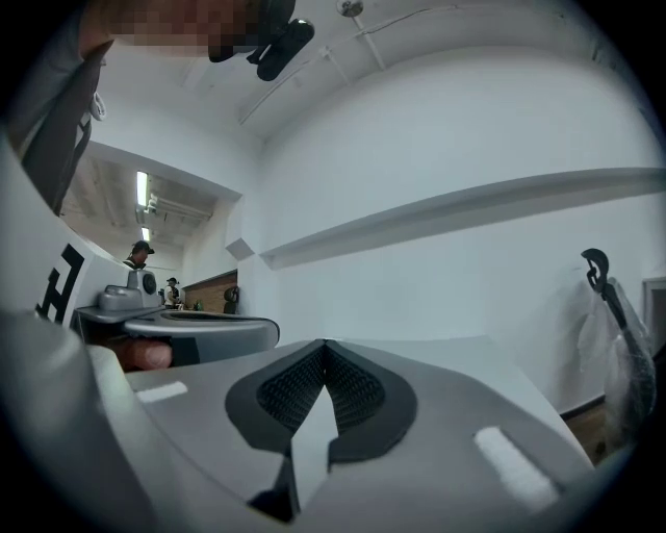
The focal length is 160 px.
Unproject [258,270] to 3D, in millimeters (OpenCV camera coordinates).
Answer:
(-714, 53, 1438)

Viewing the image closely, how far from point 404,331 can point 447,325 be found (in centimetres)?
24.9

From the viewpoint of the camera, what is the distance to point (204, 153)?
3.702 ft

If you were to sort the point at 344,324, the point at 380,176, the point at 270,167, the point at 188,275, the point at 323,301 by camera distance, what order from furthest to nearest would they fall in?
the point at 188,275, the point at 270,167, the point at 323,301, the point at 344,324, the point at 380,176

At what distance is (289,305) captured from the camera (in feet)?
4.466

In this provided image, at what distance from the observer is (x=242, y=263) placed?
155.0cm

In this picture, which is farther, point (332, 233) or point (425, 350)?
point (332, 233)

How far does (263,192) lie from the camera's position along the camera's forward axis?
154.4 cm

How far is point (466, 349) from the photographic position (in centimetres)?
55.6

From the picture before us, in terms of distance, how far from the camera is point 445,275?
745mm

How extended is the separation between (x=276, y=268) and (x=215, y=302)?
6.485ft

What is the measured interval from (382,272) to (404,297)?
20.1 cm

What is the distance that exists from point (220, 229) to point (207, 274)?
88.7 cm

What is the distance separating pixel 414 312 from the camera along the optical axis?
81.8cm

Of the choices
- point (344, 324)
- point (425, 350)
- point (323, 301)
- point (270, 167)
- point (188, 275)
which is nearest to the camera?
point (425, 350)

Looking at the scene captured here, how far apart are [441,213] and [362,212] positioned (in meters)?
0.469

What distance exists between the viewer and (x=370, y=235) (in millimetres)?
1015

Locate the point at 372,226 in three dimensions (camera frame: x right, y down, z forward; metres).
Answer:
(0.264, -0.256, 1.017)

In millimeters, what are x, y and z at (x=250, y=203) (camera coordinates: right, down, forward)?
(-851, -635, 1463)

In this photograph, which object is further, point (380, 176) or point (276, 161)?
point (276, 161)

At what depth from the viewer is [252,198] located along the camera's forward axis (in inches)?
58.90

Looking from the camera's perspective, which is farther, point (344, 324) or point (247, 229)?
point (247, 229)

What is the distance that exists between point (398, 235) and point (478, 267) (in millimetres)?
488
